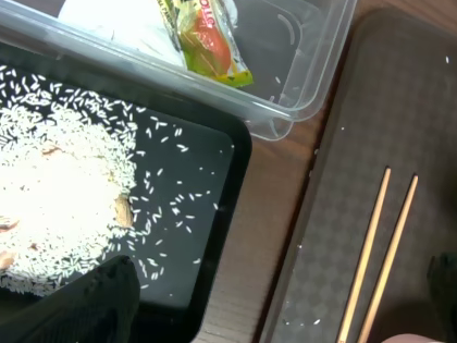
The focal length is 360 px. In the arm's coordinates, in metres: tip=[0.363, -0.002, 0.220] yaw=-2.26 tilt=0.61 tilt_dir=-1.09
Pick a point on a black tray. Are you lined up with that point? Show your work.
Black tray: pixel (224, 222)
Where the gripper would land if it went straight down: (213, 209)
Gap right in the image ≈ 0.010 m
Gap up in the image ≈ -0.010 m
Image right, in the arm's axes = (cos(yaw), sin(yaw)) = (cos(-2.26), sin(-2.26)) = (-0.636, -0.772)
Image up, in the arm's axes = (-sin(yaw), cos(yaw)) = (0.772, -0.636)
Move = gap right × image right + gap up × image up = 0.010 × (-0.636, -0.772) + (-0.010) × (0.772, -0.636) = (-0.014, -0.001) m
New position = tip + move = (0.363, -0.002) + (-0.014, -0.001) = (0.349, -0.003) m
Length of the move = √((-0.014)² + (-0.001)²) = 0.014 m
Lined up (within 0.02 m)? 0.014 < 0.02, so yes
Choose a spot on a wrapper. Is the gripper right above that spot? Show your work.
Wrapper: pixel (197, 22)
Where the gripper would land if it went straight down: (213, 209)
Gap right in the image ≈ -0.020 m
Gap up in the image ≈ 0.152 m
Image right, in the arm's axes = (cos(yaw), sin(yaw)) = (cos(-2.26), sin(-2.26)) = (-0.636, -0.772)
Image up, in the arm's axes = (-sin(yaw), cos(yaw)) = (0.772, -0.636)
Move = gap right × image right + gap up × image up = -0.020 × (-0.636, -0.772) + 0.152 × (0.772, -0.636) = (0.130, -0.081) m
New position = tip + move = (0.363, -0.002) + (0.130, -0.081) = (0.493, -0.083) m
Length of the move = √(0.130² + (-0.081)²) = 0.153 m
Lined up (within 0.02 m)? 0.153 ≥ 0.02, so no
